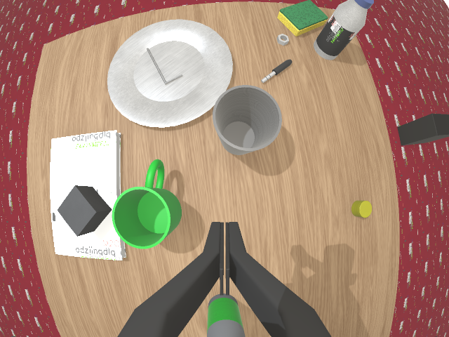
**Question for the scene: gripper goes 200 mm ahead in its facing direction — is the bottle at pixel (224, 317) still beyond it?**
No

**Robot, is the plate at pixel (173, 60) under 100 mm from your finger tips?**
No

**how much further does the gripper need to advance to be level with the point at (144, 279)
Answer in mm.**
Approx. 160 mm

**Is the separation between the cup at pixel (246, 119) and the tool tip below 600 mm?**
Yes

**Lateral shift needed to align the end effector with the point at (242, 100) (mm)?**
22 mm to the right

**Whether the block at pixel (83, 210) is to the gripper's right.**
No

